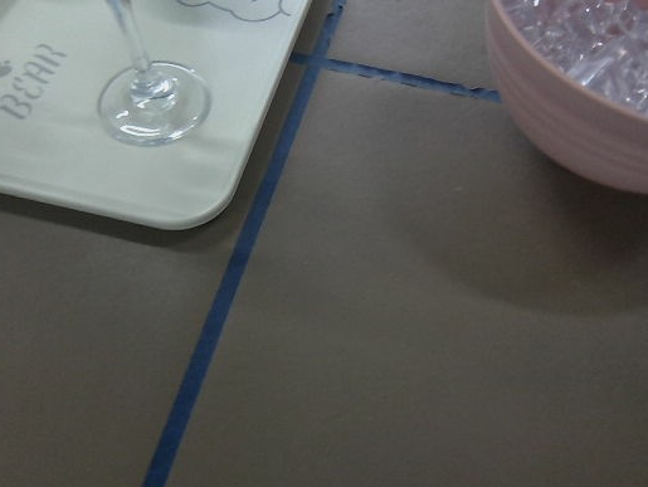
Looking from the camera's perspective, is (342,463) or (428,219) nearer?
(342,463)

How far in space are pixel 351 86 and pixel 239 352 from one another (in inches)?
7.68

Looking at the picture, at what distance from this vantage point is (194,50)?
406mm

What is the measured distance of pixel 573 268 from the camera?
0.318 m

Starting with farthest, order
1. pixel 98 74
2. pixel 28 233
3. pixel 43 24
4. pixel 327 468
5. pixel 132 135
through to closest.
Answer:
pixel 43 24, pixel 98 74, pixel 132 135, pixel 28 233, pixel 327 468

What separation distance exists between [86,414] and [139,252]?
0.298ft

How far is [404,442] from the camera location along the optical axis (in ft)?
0.892

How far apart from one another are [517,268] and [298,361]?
0.130 metres

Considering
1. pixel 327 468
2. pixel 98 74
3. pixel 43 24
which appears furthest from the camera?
pixel 43 24

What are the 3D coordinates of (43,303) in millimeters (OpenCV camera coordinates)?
(-149, 32, 310)

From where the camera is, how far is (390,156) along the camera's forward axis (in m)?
0.360

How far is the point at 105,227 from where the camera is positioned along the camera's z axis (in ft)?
1.098

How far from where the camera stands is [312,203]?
13.48 inches

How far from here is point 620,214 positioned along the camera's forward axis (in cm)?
33.6

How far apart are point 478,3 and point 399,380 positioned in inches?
11.49

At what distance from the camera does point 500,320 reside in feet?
0.994

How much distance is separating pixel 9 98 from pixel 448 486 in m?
0.353

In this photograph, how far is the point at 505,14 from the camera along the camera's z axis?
28.4 cm

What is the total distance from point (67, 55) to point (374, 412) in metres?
0.315

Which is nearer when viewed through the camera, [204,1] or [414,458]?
[414,458]

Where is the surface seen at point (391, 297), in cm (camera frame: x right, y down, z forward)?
(3.6, 2.9, 31.1)

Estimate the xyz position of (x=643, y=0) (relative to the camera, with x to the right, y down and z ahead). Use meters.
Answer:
(0.202, -0.154, 0.373)

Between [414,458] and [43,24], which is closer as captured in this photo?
[414,458]
